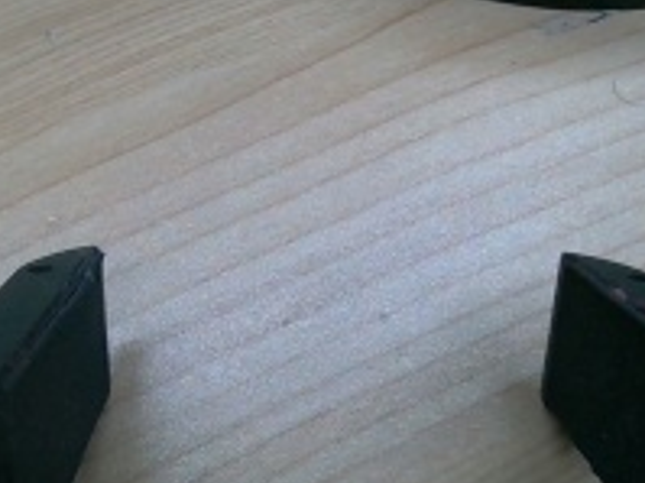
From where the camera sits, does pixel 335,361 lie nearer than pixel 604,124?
yes
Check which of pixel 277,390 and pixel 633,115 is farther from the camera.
pixel 633,115
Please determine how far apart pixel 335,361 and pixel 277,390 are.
1.0 cm
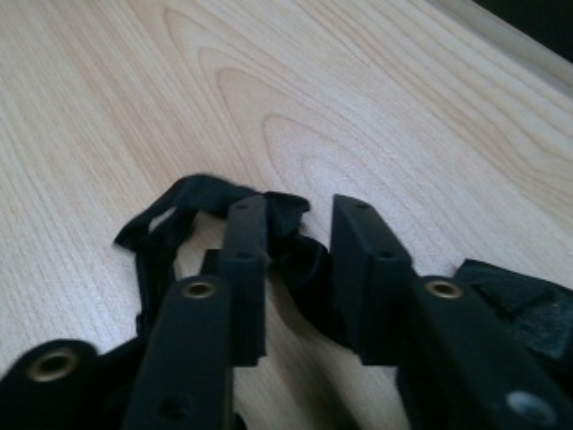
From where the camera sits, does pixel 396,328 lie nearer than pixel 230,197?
yes
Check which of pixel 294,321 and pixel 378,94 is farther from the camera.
pixel 378,94
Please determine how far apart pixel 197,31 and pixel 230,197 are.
9.2 cm
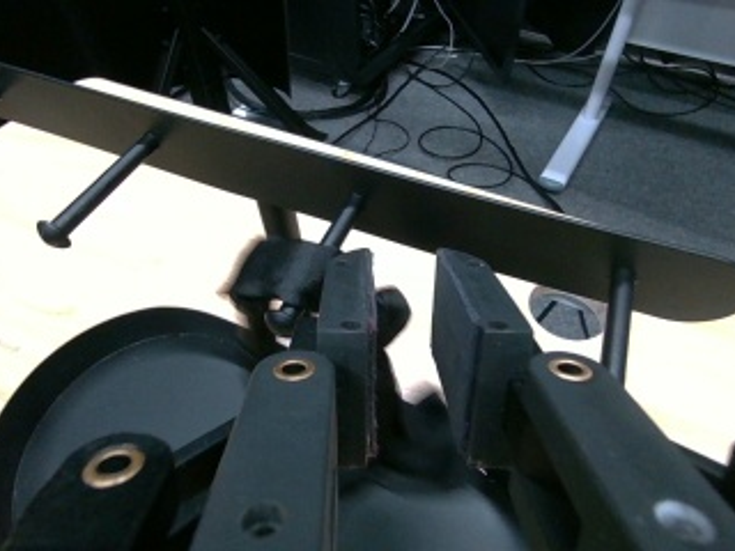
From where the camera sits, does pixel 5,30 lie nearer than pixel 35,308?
no
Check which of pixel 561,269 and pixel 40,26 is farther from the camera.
pixel 40,26
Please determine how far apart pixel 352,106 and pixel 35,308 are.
137.0 cm
